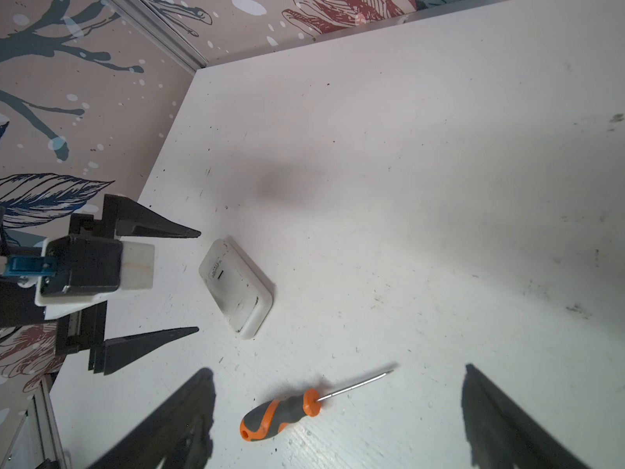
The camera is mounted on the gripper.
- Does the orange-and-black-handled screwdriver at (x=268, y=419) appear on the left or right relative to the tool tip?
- left
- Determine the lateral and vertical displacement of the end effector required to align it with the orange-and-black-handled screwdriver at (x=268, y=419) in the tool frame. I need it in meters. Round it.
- left by 0.06 meters, down by 0.15 meters
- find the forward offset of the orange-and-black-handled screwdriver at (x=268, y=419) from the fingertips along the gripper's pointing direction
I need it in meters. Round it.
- 0.07 meters
